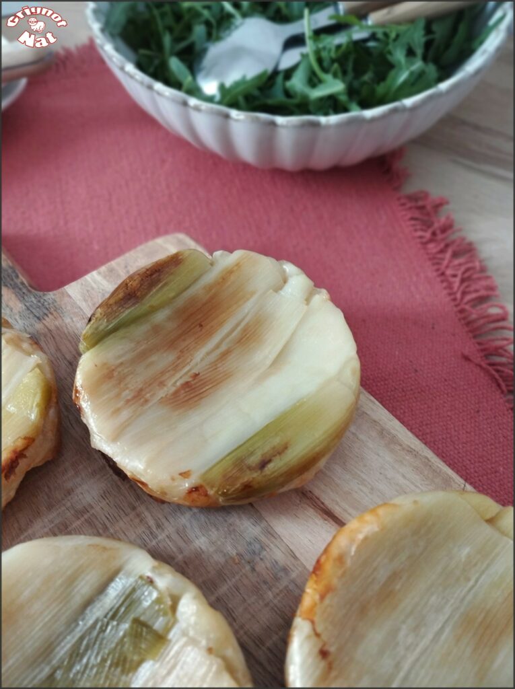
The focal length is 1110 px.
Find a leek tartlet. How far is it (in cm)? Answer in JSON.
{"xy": [217, 377], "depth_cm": 38.2}
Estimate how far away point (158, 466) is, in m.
0.37
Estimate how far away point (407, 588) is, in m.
0.34
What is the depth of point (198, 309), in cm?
39.7
